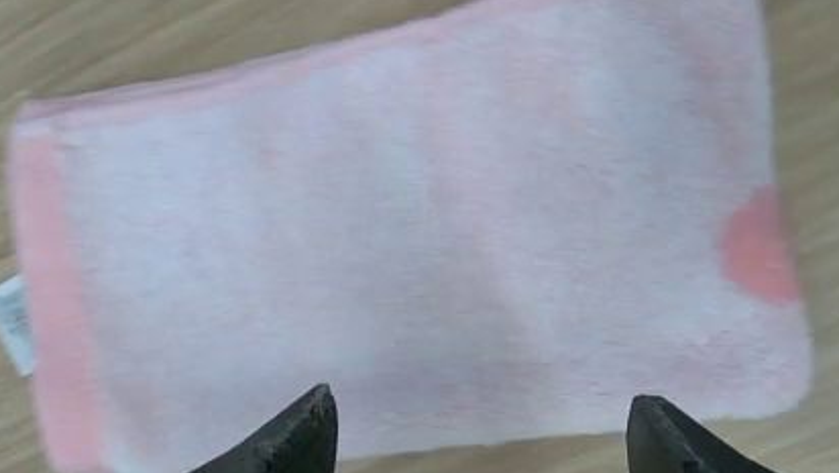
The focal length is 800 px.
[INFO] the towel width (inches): 4.8
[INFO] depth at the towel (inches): 8.9
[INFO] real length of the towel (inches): 8.7
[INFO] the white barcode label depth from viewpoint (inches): 10.6
